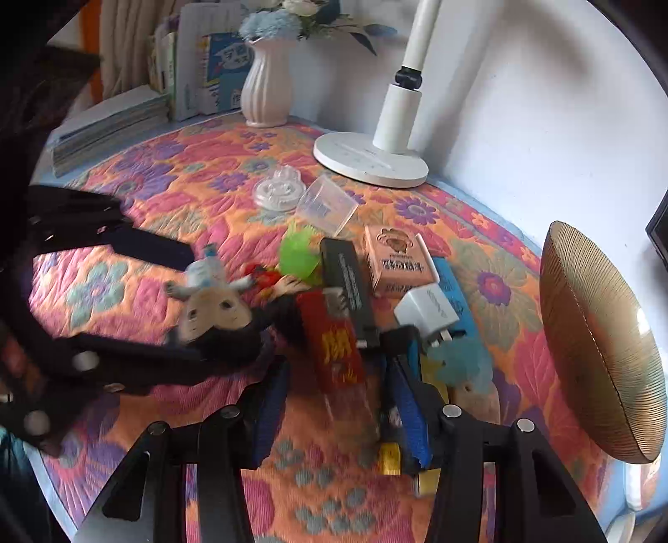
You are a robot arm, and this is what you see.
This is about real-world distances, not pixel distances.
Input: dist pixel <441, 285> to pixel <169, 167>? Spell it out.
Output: Thirty-two centimetres.
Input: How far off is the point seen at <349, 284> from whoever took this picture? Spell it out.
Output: Sixteen centimetres.
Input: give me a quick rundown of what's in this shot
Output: A pile of small items, including toy figures, a red packet and little boxes, sits on a colorful floral cloth between black gripper fingers. Behind it are a white vase with flowers, a white lamp-like stand and some books and papers. A gold ribbed bowl is tipped up on the right.
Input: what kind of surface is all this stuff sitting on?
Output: A table with a colorful floral cloth
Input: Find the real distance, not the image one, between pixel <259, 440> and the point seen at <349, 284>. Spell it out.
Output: Eleven centimetres.
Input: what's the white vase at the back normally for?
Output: Holding flowers
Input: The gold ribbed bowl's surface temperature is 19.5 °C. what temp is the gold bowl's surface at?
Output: The gold bowl's surface is at 19.5 °C.
